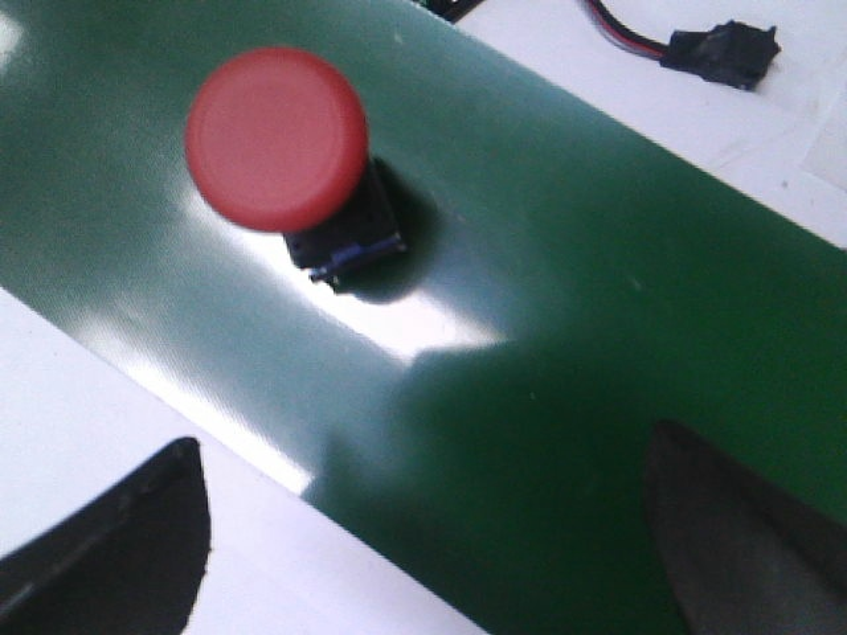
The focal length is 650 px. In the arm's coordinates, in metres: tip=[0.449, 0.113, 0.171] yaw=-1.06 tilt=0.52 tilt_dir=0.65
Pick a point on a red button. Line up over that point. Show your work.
Red button: pixel (278, 126)
Going straight down, the gripper lands at: (456, 451)
Offset right in the picture: about -0.031 m
Offset up in the picture: about 0.070 m
Picture right, in the arm's axes = (cos(yaw), sin(yaw)) = (cos(-1.06), sin(-1.06)) = (0.489, -0.872)
Picture up, in the arm's axes = (-sin(yaw), cos(yaw)) = (0.872, 0.489)
Move = offset right * picture right + offset up * picture up = -0.031 * (0.489, -0.872) + 0.070 * (0.872, 0.489) = (0.046, 0.061) m
Goal = tip + move = (0.449, 0.113) + (0.046, 0.061) = (0.495, 0.174) m
Length of the move = sqrt(0.046^2 + 0.061^2) = 0.076 m
Lined up before moving (within 0.02 m)? 0.076 >= 0.02, so no
